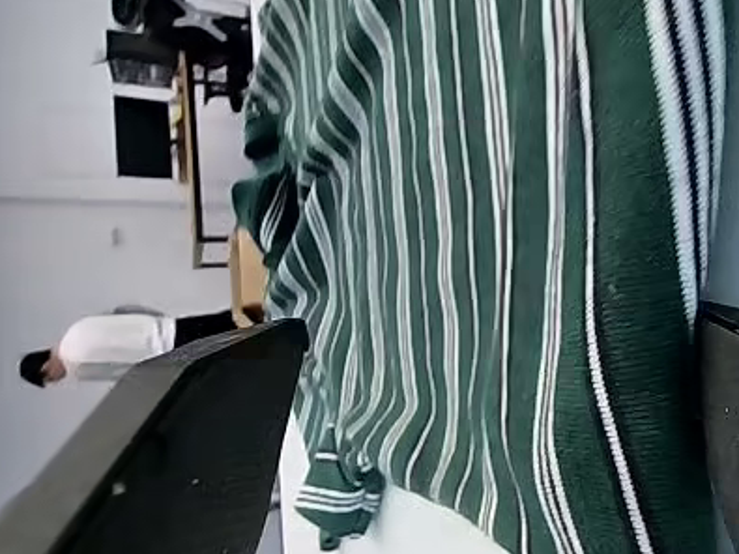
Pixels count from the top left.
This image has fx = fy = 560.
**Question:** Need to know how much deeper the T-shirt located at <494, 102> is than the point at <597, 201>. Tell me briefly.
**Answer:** My estimate is 2.2 inches.

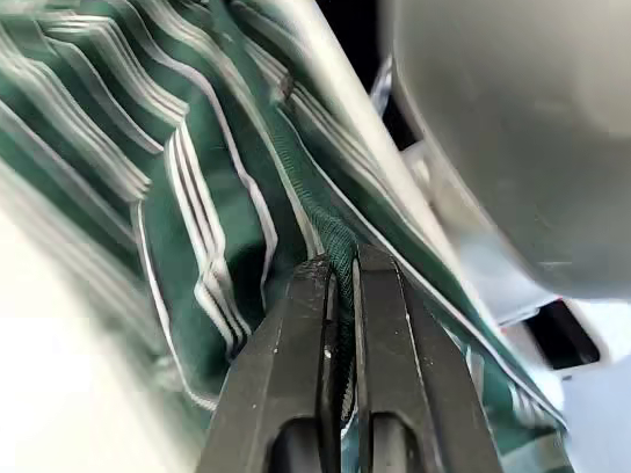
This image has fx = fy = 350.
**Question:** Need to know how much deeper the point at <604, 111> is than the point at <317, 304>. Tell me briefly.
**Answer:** My estimate is 3.6 inches.

